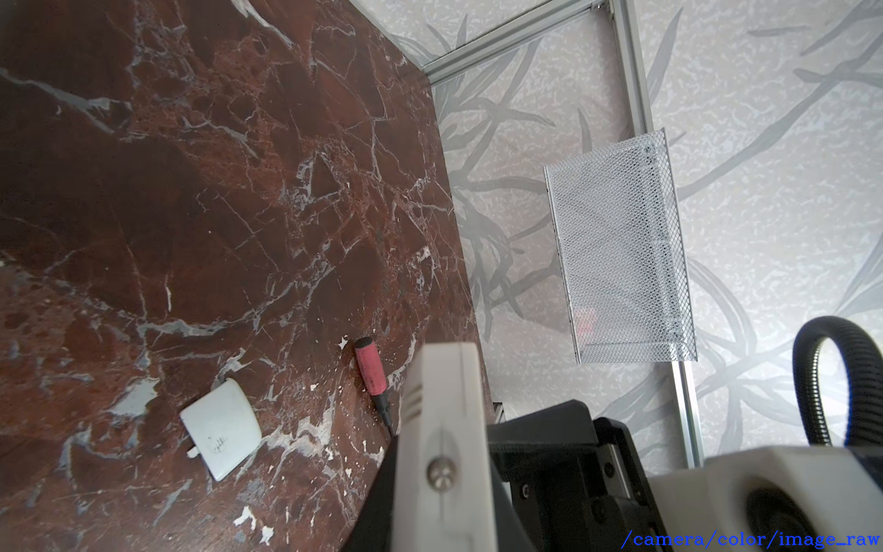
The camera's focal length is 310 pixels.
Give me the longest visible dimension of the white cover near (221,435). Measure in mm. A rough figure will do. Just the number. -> 48
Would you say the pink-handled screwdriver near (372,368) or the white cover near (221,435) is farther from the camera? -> pink-handled screwdriver
